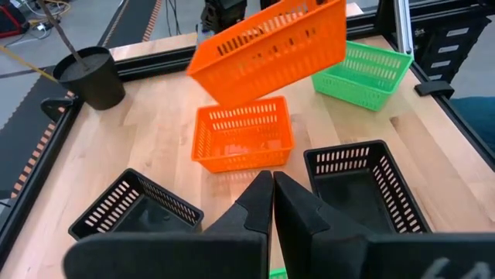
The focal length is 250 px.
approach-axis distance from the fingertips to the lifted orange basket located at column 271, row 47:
12.9 centimeters
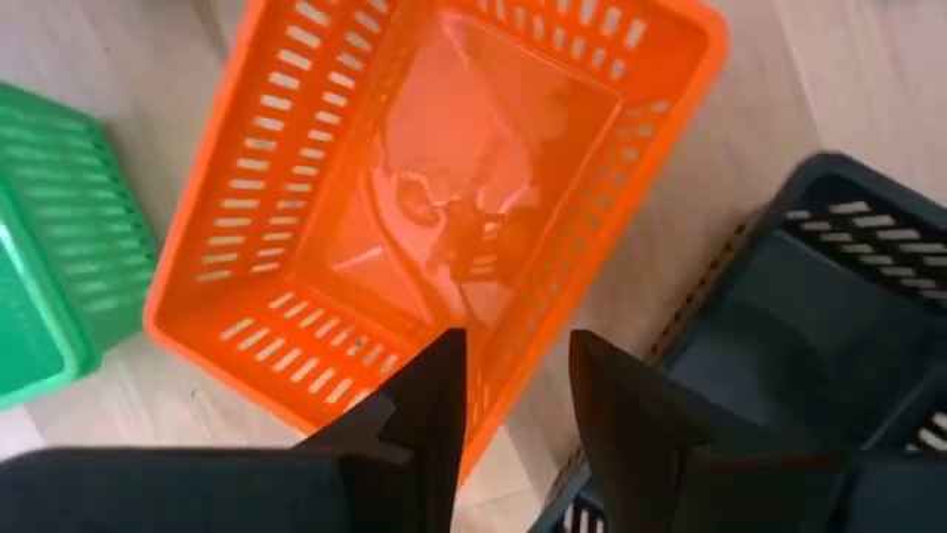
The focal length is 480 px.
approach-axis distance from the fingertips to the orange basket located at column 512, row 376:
2.2 centimeters
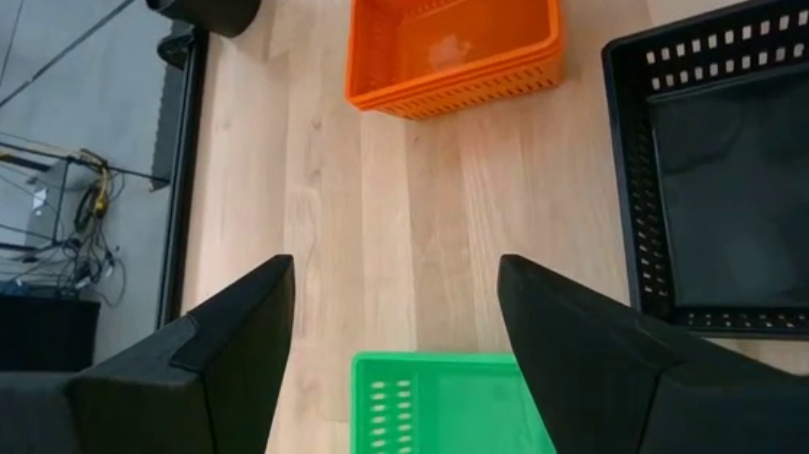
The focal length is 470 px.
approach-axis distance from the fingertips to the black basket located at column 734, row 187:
14.4 centimeters
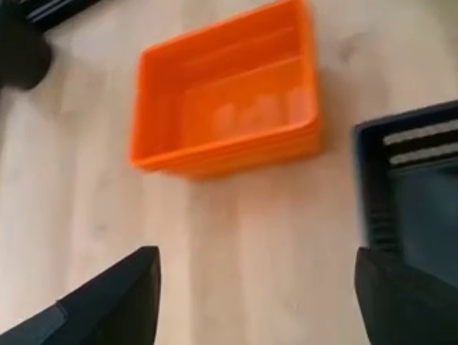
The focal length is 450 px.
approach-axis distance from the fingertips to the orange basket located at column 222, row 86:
33.6 centimeters
